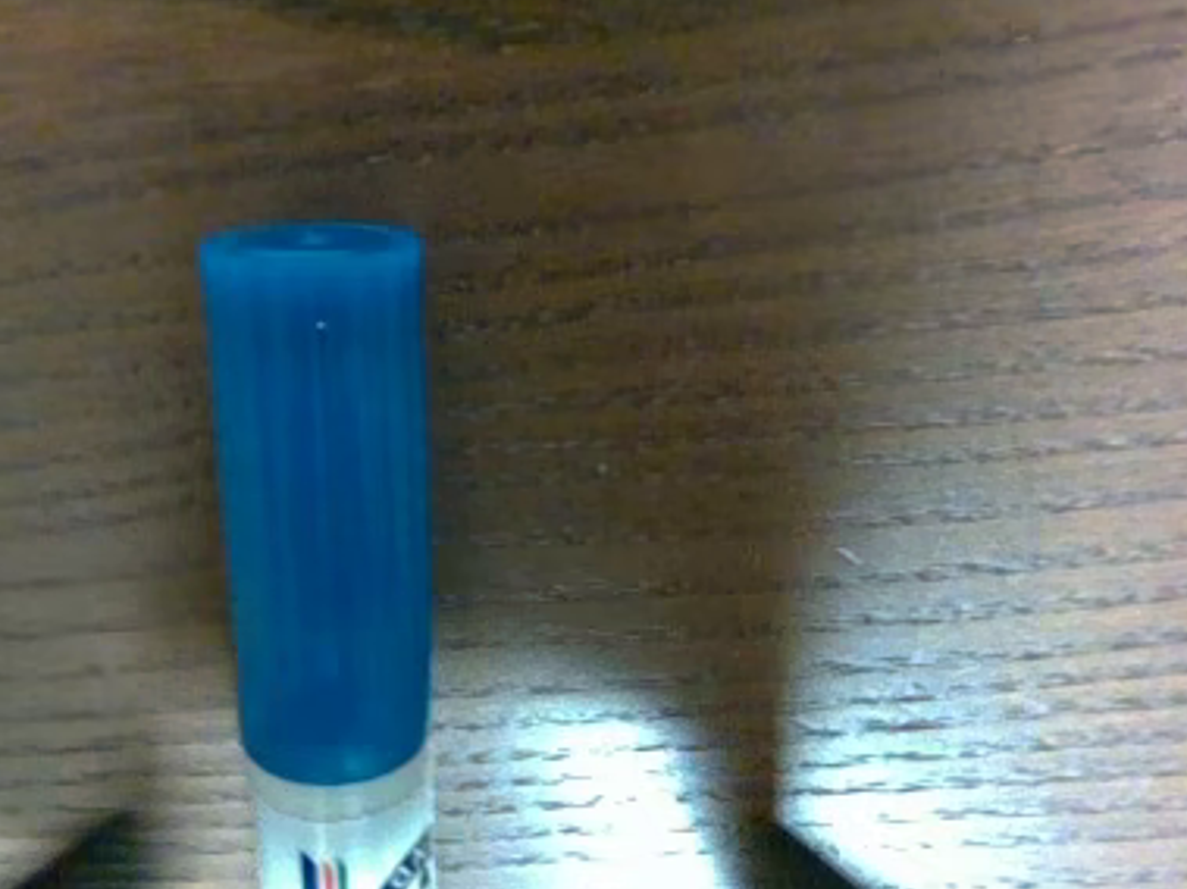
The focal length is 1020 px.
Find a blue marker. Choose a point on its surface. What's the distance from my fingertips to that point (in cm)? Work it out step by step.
Where the fingertips would meet: pixel (437, 868), depth ≈ 9.5 cm
Blue marker: pixel (308, 283), depth ≈ 6.2 cm
Forward = object depth − fingertip depth = 6.2 − 9.5 = -3.3 cm
Right of the fingertips ≈ -0.8 cm
Down from the fingertips ≈ -4.7 cm
Straight-line distance = √(forward² + right² + down²) = √((-3.3)² + (-0.8)² + (-4.7)²) = 5.8 cm
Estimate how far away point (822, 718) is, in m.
0.085
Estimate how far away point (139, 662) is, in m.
0.085
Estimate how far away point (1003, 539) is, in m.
0.078
